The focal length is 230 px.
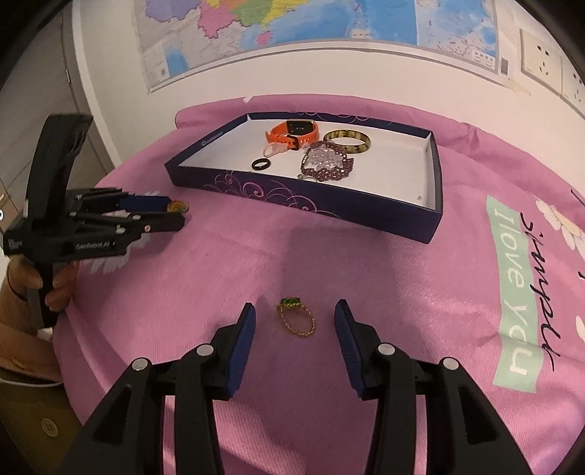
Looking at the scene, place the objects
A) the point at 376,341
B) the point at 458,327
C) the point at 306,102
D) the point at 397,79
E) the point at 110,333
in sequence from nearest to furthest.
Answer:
the point at 376,341 → the point at 458,327 → the point at 110,333 → the point at 397,79 → the point at 306,102

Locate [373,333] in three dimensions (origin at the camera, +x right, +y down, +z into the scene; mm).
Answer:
(34, 35, 88)

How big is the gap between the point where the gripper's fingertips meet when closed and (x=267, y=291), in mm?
24

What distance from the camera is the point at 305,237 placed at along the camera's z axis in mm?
167

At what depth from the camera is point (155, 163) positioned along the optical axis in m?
0.325

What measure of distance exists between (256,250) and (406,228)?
0.112 meters

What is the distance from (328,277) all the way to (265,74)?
1.419 ft

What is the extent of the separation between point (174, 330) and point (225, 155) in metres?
0.239

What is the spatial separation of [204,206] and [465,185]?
0.281 m

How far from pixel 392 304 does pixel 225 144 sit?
0.307 m

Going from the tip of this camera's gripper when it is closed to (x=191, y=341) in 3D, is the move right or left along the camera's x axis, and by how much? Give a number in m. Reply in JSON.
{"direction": "left", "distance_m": 0.065}

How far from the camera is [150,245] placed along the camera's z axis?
185 millimetres

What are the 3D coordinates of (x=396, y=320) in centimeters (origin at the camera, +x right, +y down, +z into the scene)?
(5.9, 3.9, 11.6)

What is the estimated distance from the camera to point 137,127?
2.255 ft

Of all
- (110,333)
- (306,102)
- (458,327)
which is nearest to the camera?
(458,327)

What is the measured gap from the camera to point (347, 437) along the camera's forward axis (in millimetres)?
79

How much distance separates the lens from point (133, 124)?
0.683 meters

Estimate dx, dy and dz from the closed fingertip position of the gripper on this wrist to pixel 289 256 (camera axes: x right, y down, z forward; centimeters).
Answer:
(-0.4, -3.4, 2.8)

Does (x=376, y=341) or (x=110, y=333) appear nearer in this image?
(x=376, y=341)

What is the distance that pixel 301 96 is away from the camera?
1.122 ft

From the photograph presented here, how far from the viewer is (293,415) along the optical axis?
9.0 centimetres

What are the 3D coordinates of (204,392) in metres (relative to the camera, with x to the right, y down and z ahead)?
(-0.028, 0.044, 0.056)

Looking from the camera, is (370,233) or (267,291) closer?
(267,291)

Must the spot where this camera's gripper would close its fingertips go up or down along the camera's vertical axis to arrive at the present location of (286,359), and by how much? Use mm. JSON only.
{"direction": "down", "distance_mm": 21}

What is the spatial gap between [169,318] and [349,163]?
0.210m

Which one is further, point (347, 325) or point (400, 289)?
point (400, 289)

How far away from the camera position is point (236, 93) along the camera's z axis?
407 mm
